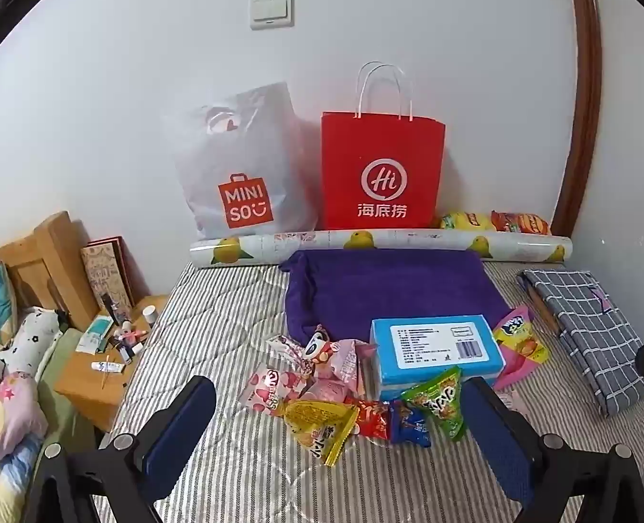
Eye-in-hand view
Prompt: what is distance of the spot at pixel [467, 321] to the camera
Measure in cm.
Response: 34.3 cm

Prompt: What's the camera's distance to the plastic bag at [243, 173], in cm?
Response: 48.6 cm

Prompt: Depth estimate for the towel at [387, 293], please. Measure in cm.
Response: 48.4 cm

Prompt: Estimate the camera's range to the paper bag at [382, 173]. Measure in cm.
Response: 51.8 cm

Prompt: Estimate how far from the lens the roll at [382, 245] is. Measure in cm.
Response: 53.7 cm

